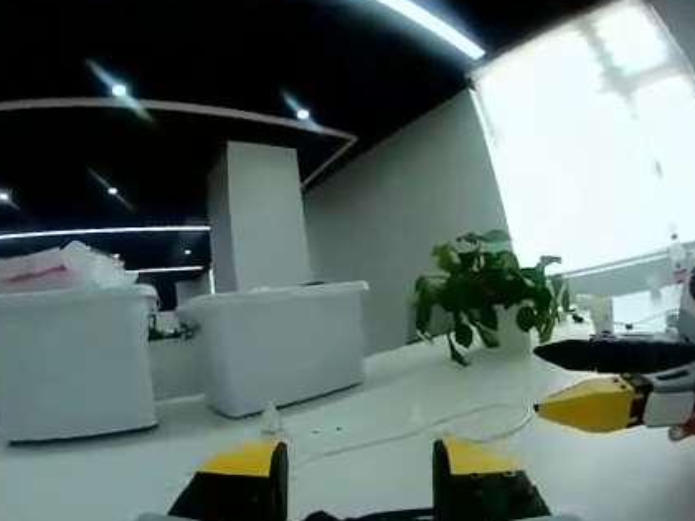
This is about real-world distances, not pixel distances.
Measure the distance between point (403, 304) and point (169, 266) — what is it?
12.118ft

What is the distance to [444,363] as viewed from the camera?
835 mm

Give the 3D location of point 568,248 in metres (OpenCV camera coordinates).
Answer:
(1.504, -0.097, 2.034)

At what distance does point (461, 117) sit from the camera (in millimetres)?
2677

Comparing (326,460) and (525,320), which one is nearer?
(326,460)

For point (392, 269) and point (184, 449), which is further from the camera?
point (392, 269)

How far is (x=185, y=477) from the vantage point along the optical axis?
1.089ft

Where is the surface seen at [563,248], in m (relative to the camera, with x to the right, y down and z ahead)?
(1.480, -0.098, 2.063)

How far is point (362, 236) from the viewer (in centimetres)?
371.8

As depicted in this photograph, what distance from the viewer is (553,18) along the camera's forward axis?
1844 mm

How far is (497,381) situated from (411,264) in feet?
8.550

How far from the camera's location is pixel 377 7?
6.623 ft

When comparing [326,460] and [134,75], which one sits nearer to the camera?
[326,460]

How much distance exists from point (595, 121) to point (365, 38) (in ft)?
5.952

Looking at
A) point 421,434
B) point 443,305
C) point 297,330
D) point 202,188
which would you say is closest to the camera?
point 421,434

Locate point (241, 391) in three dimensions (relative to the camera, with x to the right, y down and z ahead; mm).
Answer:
(-204, 248, 610)

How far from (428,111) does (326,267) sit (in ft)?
7.233

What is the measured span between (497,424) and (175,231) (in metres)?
5.362

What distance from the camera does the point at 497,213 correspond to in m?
2.432

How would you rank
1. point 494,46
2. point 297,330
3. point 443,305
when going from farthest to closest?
point 494,46 → point 443,305 → point 297,330

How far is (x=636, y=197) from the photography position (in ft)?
5.346

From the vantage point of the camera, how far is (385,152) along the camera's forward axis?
344.7 centimetres

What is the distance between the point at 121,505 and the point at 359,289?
0.649 m
